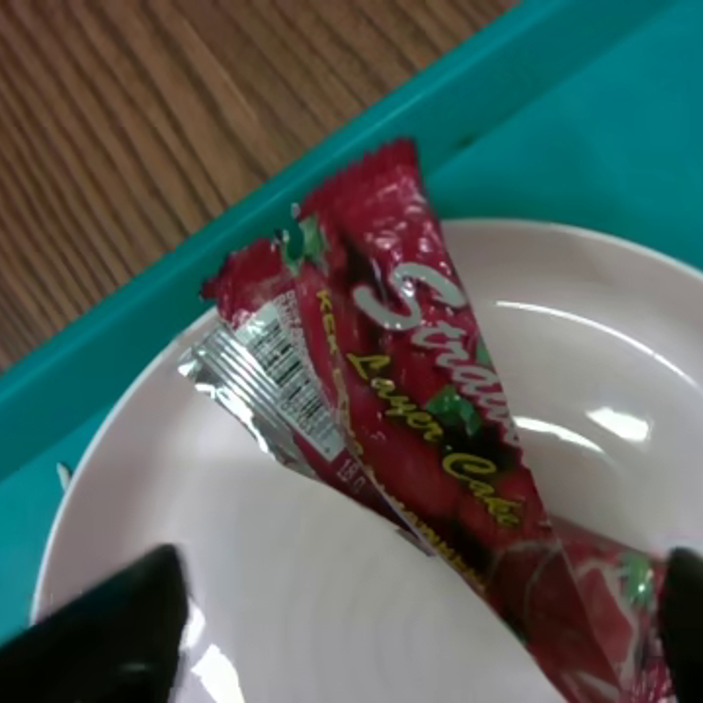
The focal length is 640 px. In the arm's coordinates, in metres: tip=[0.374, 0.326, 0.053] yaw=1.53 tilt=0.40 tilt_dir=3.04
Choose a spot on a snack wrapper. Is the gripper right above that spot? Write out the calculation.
Snack wrapper: pixel (426, 450)
Going straight down, the gripper lands at: (417, 558)
Error right in the picture ≈ 0.001 m
Error up in the picture ≈ 0.019 m
Picture right, in the arm's axes = (cos(yaw), sin(yaw)) = (cos(1.53), sin(1.53)) = (0.041, 0.999)
Picture up, in the arm's axes = (-sin(yaw), cos(yaw)) = (-0.999, 0.041)
Move = error right × picture right + error up × picture up = 0.001 × (0.041, 0.999) + 0.019 × (-0.999, 0.041) = (-0.019, 0.002) m
Target = tip + move = (0.374, 0.326) + (-0.019, 0.002) = (0.355, 0.328) m
Distance to move = √((-0.019)² + 0.002²) = 0.019 m
Lined up (within 0.02 m)? 0.019 < 0.02, so yes
